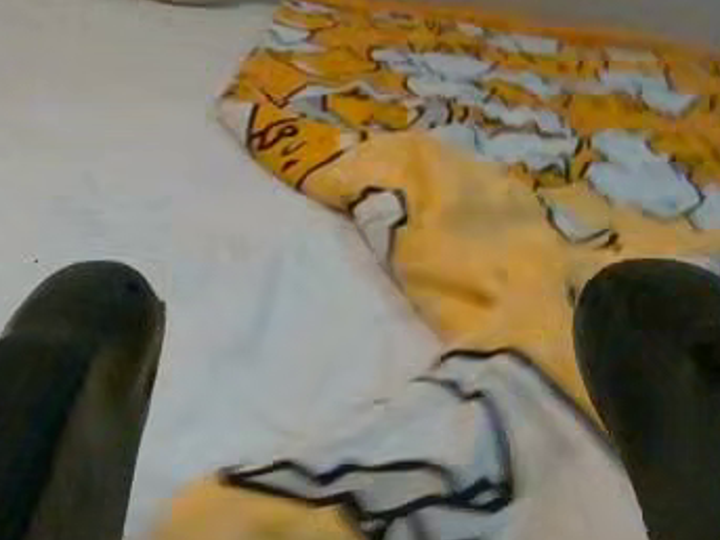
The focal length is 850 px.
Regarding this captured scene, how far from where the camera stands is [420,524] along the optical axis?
34.6 centimetres

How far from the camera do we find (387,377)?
1.466 feet

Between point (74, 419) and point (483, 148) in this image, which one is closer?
point (74, 419)

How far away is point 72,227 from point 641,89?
0.83m

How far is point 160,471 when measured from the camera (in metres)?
0.37

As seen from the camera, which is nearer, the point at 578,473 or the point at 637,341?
the point at 637,341

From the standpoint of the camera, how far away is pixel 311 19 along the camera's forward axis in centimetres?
122.7

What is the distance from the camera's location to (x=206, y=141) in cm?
72.8

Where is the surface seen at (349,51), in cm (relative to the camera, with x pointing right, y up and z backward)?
(-1.4, 27.9, -107.7)

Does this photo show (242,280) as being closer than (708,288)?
No

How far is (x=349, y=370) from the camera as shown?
0.45 m

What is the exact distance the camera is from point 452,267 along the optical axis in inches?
20.12

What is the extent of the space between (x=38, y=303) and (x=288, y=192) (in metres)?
0.57

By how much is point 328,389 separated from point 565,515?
0.13m

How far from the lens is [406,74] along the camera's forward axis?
1.01 meters

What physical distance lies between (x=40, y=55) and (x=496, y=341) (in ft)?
2.21

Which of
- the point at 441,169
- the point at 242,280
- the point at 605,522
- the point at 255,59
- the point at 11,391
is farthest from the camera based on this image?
the point at 255,59

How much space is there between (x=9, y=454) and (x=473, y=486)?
1.034 feet

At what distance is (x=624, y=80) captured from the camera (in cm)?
115.5

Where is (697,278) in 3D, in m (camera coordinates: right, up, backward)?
(0.037, -0.001, -0.095)

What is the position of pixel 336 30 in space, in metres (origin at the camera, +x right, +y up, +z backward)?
(-0.033, 0.340, -1.194)

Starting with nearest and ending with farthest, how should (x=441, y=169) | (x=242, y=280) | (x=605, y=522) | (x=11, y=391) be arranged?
(x=11, y=391) < (x=605, y=522) < (x=242, y=280) < (x=441, y=169)

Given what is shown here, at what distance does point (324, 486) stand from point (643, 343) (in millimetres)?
277
